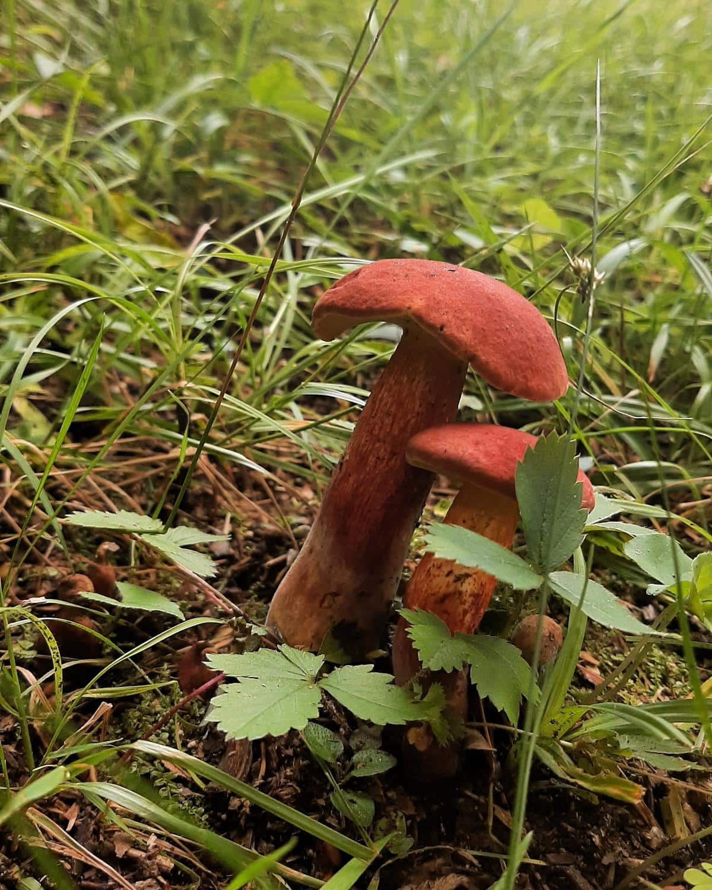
<question>The green plant stalk at x=537, y=721 — how wide is it in reality?</question>
<answer>0.3 centimeters.</answer>
<question>Give an estimate of the overall length of the serrated green leaf at x=551, y=500.</question>
<answer>3.1 centimeters.</answer>
<question>How much length does the red mushroom cap at x=454, y=320 have?</question>
<answer>6.2 centimeters.</answer>
<question>between the red mushroom cap at x=454, y=320 and the green plant stalk at x=537, y=721 which is further from camera</question>
<answer>The red mushroom cap.</answer>
<question>For this image, determine the depth of the serrated green leaf at x=551, y=500.</question>
<answer>17.2 centimeters.</answer>
